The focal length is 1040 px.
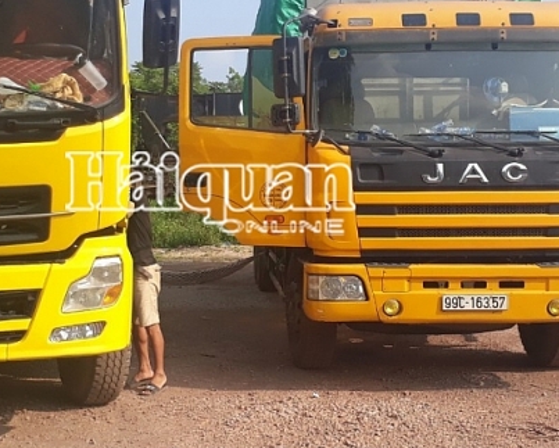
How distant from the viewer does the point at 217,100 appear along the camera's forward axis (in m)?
7.62

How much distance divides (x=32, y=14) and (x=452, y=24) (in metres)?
2.93

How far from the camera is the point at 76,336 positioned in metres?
5.54

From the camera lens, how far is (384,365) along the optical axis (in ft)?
25.8

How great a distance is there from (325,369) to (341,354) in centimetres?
71

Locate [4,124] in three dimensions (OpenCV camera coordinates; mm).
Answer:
(-1378, -501, 5125)

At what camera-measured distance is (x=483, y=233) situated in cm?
681

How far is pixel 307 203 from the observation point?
22.8 ft

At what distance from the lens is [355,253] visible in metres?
6.81

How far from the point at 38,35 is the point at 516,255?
3386 millimetres

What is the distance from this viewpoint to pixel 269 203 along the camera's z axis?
7.17 meters

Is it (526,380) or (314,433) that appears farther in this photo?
(526,380)

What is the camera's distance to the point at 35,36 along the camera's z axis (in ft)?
17.9

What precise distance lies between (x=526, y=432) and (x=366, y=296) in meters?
1.39

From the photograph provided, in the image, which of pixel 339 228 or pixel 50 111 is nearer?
pixel 50 111

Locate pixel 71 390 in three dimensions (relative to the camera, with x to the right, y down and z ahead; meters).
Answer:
(-1.28, 1.02, 6.34)

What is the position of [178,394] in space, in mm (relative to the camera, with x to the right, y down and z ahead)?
(-657, 1105, 6731)

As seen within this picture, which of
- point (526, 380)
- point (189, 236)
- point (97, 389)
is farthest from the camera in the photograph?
point (189, 236)

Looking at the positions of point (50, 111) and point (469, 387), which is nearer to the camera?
point (50, 111)

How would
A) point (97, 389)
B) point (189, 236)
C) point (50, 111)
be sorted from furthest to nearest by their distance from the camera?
point (189, 236) > point (97, 389) > point (50, 111)

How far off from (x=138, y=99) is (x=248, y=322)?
2.89 metres

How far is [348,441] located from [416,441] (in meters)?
0.36

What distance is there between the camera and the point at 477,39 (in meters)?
6.99
